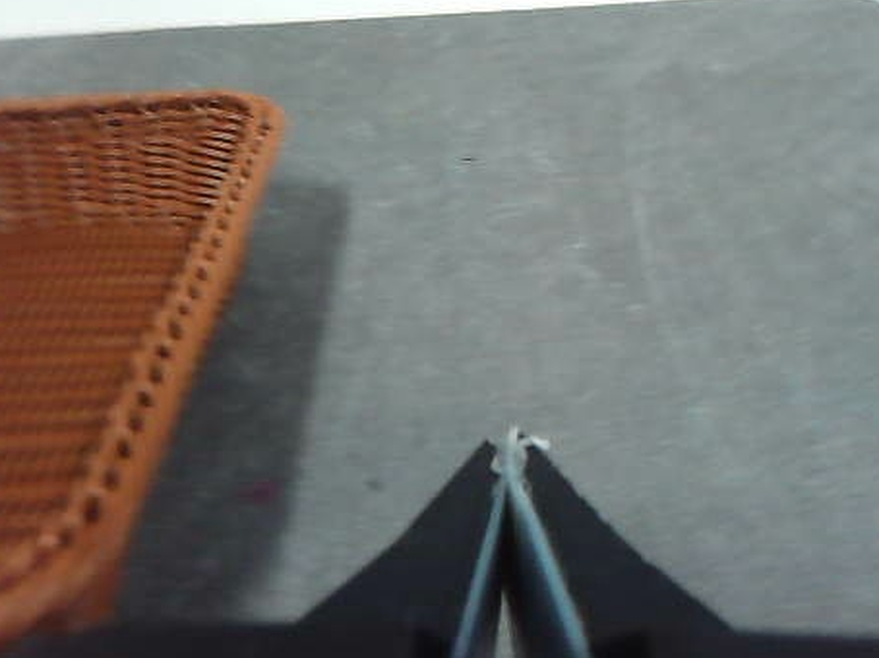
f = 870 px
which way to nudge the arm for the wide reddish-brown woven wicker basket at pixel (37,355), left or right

Left!

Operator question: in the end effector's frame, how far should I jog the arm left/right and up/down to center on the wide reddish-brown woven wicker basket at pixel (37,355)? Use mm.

To center the wide reddish-brown woven wicker basket at pixel (37,355) on the tool axis, the gripper moves 183 mm left and 71 mm down.

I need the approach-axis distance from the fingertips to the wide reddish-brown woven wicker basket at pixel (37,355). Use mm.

The wide reddish-brown woven wicker basket at pixel (37,355) is 190 mm ahead.

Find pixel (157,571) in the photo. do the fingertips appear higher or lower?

In the photo, the fingertips appear higher than pixel (157,571).

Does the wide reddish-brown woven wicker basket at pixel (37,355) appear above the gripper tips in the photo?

Yes.

